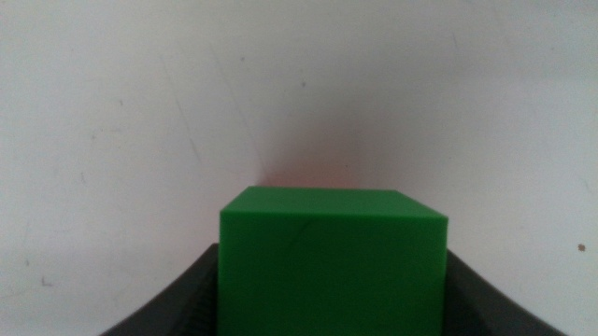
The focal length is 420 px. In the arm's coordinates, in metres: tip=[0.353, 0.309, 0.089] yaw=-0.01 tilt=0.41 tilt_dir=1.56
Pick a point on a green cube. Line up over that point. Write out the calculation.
Green cube: at (331, 257)
Spot straight below the gripper: (322, 279)
Error right in the image ≈ 0.001 m
Error up in the image ≈ 0.009 m
Image right, in the arm's axes = (cos(yaw), sin(yaw)) = (cos(-0.01), sin(-0.01)) = (1.000, -0.010)
Image up, in the arm's axes = (-sin(yaw), cos(yaw)) = (0.010, 1.000)
Move = error right · image right + error up · image up = 0.001 · (1.000, -0.010) + 0.009 · (0.010, 1.000) = (0.001, 0.009) m
Goal = tip + move = (0.353, 0.309) + (0.001, 0.009) = (0.354, 0.318) m
Length of the move = √(0.001² + 0.009²) = 0.009 m
Lined up to begin with (within 0.02 m)? 0.009 < 0.02, so yes
